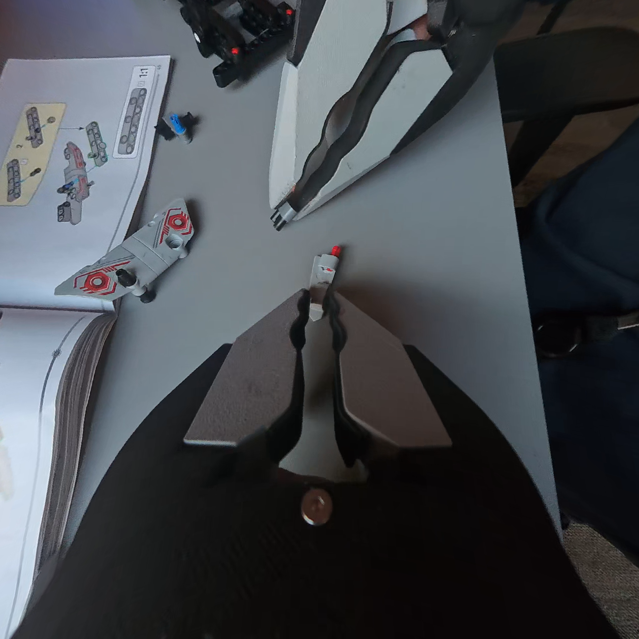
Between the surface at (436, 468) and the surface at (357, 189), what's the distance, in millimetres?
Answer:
161 millimetres.
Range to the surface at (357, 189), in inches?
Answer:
6.7 inches.
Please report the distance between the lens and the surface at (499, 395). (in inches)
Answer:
5.5 inches.
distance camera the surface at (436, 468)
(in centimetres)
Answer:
6.0 centimetres.
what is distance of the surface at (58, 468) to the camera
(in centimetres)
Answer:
12.7 centimetres.
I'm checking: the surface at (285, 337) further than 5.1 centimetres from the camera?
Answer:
Yes.
